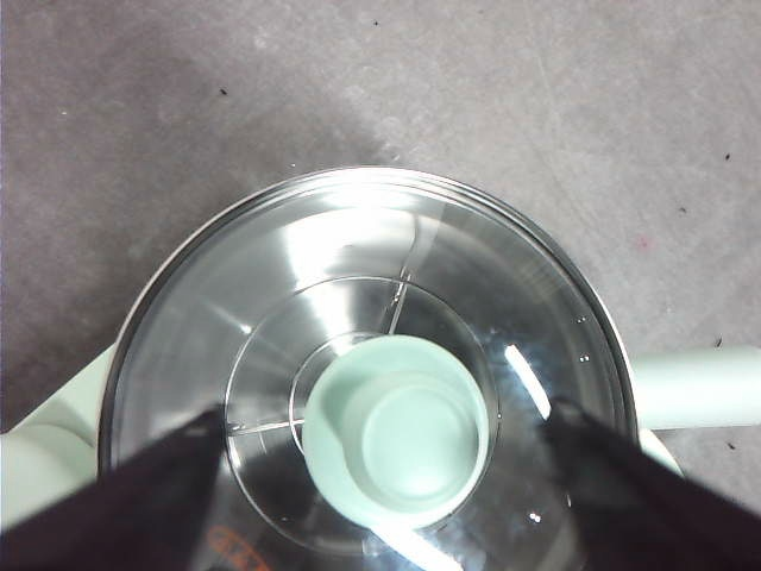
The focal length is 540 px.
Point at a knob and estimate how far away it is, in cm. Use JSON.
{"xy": [395, 430], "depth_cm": 11.7}
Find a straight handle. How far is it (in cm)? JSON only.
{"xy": [702, 386], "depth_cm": 20.3}
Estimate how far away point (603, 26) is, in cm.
35.8
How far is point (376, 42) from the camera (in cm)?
33.3
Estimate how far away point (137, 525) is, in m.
0.085
